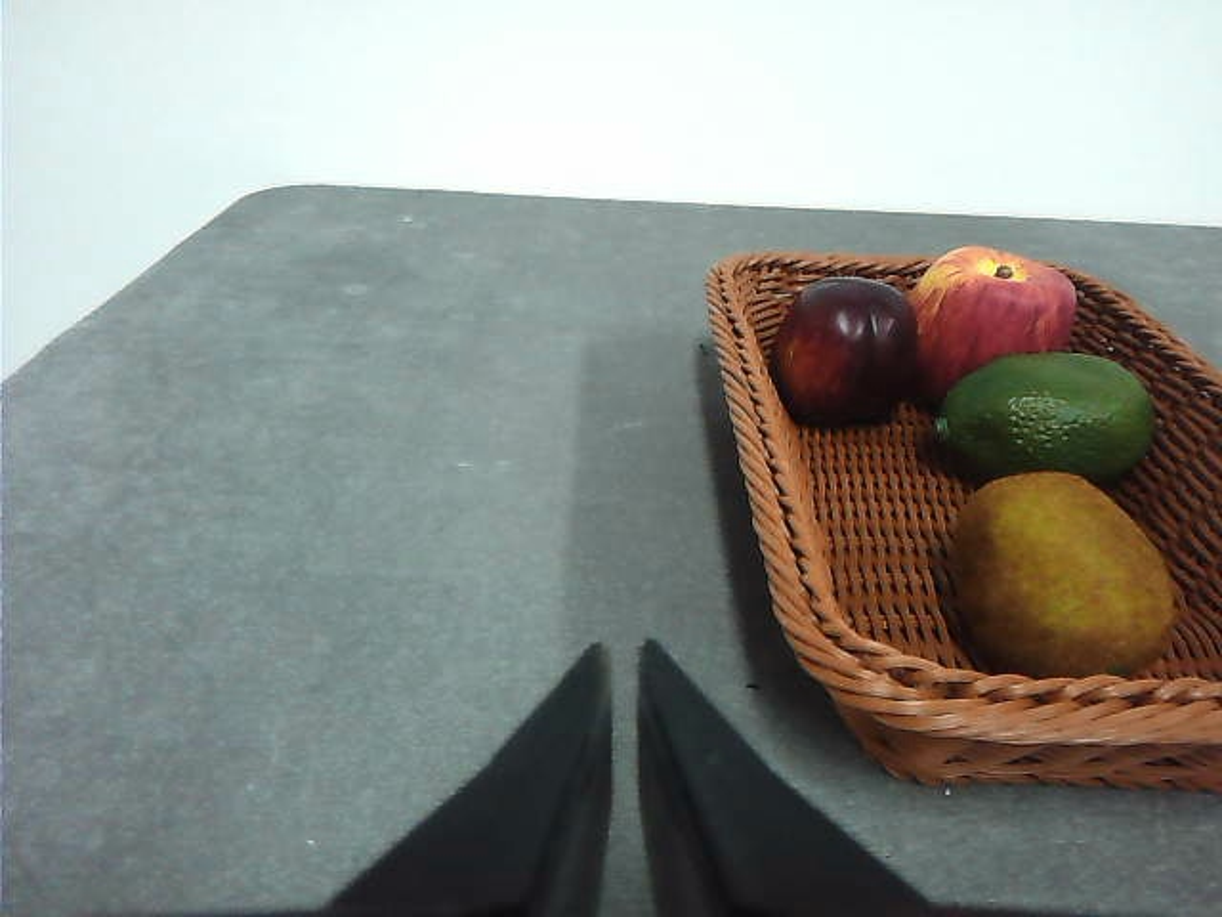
**Which sits further from the lens, the golden oval fruit or the woven basket?
(a) the woven basket
(b) the golden oval fruit**
b

**For a two-finger grasp, how wide is the dark purple fruit at (844, 348)?
(a) 6.1 cm
(b) 10.7 cm
(c) 18.6 cm
(d) 3.5 cm**
a

**Estimate how far the dark purple fruit at (844, 348) lies from the golden oval fruit at (1060, 574) in the physical scene.
(a) 23.4 cm
(b) 14.5 cm**
b

